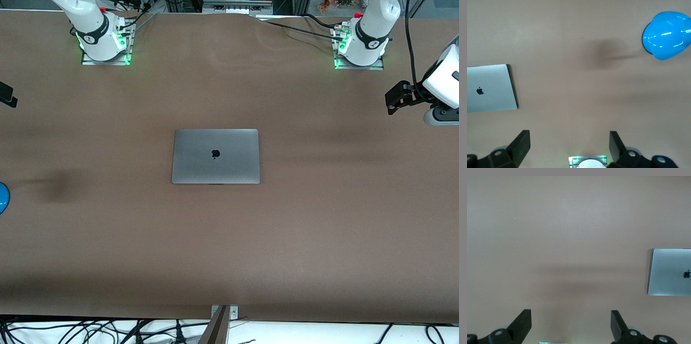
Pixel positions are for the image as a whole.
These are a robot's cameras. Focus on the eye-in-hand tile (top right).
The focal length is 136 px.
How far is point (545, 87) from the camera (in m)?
0.61
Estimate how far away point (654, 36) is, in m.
0.33
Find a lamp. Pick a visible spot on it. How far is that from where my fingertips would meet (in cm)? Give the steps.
Where the fingertips would meet: pixel (571, 133), depth ≈ 16.4 cm
Lamp: pixel (668, 34), depth ≈ 30.4 cm
Ahead = object depth - fingertip depth = 30.4 - 16.4 = 14.0 cm
Right of the fingertips ≈ 21.2 cm
Down from the fingertips ≈ -17.3 cm
Total distance = √(ahead² + right² + down²) = √(14.0² + 21.2² + (-17.3)²) = 30.7 cm
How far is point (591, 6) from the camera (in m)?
0.52
